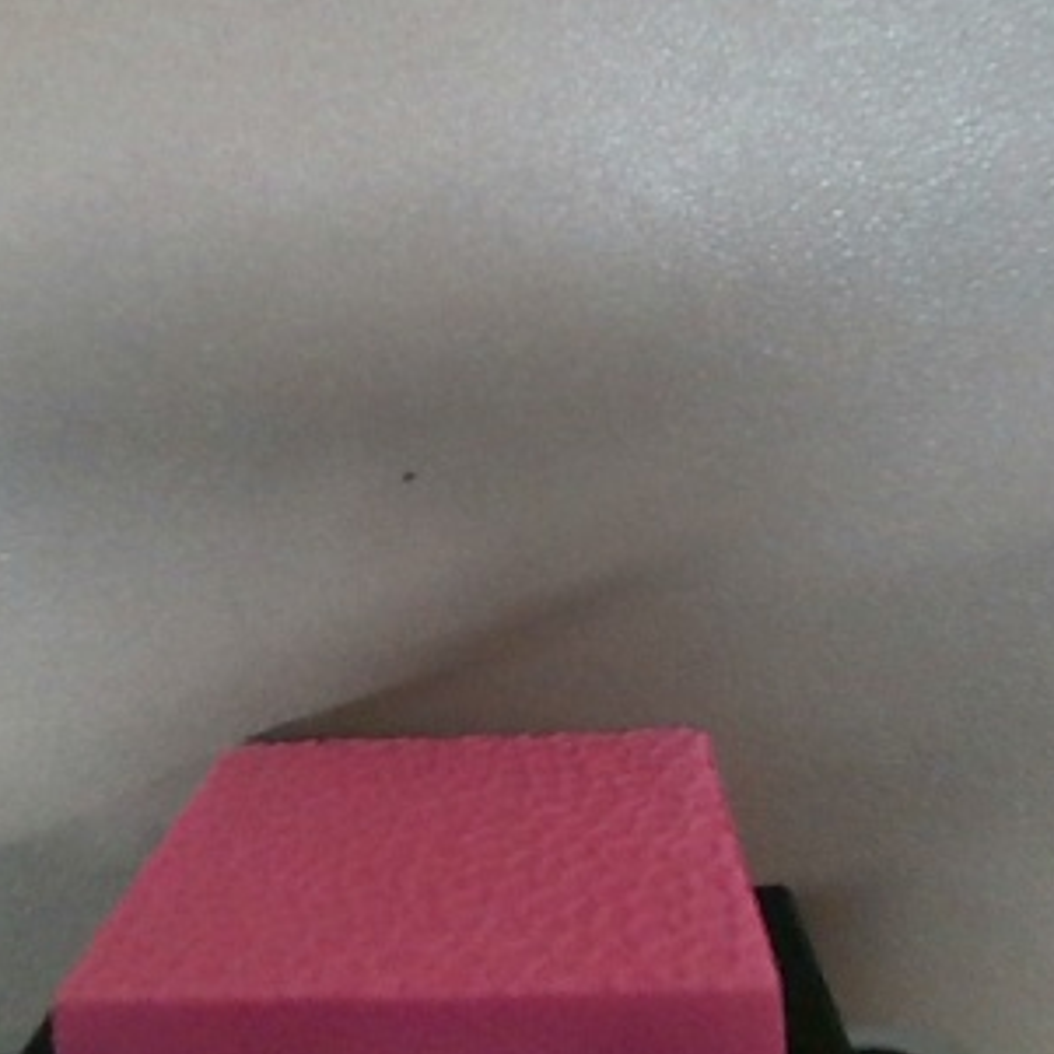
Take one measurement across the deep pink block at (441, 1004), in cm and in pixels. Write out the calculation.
Actual size ≈ 5.9 cm
Edge pixels: (57, 1004), (779, 1004)
Size in the image = 779 - 57 = 722 px
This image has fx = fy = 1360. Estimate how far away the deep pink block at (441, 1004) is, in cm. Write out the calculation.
Depth = focal length · actual size / size in the image = 1360 · 5.9 / 722 = 11.1 cm
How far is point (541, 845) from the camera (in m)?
0.136
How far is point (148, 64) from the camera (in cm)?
15.8
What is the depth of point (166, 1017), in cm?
11.1
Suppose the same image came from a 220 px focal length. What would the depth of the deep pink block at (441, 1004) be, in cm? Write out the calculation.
Depth = focal length · actual size / size in the image = 220 · 5.9 / 722 = 1.8 cm
